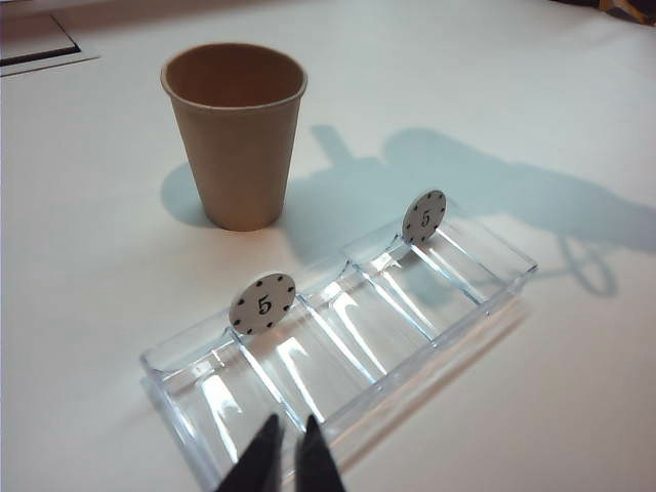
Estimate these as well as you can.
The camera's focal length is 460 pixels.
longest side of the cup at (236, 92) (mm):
104
